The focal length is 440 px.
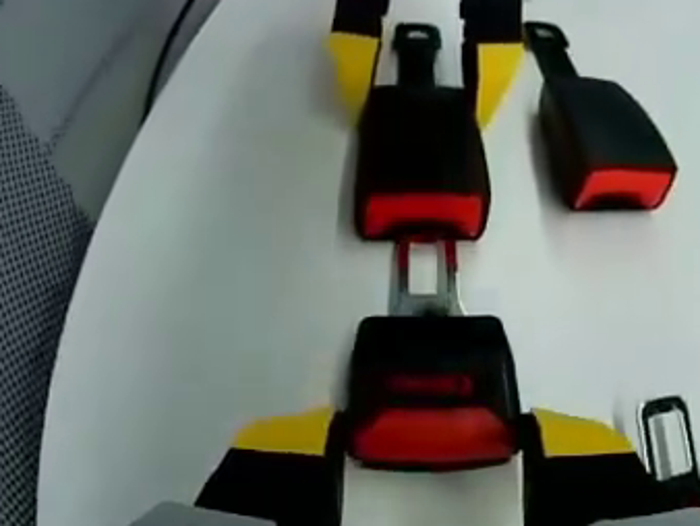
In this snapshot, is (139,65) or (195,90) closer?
(195,90)

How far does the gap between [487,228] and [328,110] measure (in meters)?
0.102

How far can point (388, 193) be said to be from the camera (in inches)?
5.92

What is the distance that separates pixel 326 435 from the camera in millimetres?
95

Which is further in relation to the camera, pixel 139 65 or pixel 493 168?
pixel 139 65

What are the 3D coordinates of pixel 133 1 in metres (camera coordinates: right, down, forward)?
(-0.165, -0.177, 0.248)

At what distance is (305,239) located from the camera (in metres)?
0.177

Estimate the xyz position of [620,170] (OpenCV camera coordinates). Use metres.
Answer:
(0.105, -0.034, 0.145)

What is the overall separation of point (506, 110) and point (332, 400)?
0.162 m

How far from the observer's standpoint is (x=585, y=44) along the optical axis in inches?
9.08

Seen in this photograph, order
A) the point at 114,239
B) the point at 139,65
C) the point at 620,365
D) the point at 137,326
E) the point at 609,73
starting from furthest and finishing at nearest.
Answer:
the point at 139,65 → the point at 609,73 → the point at 114,239 → the point at 137,326 → the point at 620,365

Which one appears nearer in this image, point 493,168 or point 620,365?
point 620,365

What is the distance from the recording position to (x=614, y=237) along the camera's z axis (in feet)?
0.532

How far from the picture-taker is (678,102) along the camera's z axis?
0.654ft

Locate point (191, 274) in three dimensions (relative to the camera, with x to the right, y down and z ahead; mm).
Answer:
(-65, 6, 173)

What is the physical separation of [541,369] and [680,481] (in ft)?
0.221

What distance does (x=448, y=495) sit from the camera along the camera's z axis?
4.92 inches

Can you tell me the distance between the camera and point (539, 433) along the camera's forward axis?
0.298 ft

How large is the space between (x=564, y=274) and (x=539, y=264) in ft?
0.036

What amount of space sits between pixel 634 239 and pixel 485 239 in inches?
2.69

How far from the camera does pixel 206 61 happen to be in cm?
24.8

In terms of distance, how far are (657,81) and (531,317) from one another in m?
0.192

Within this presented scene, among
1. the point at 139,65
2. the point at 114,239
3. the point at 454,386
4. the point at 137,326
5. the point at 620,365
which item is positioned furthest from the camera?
the point at 139,65
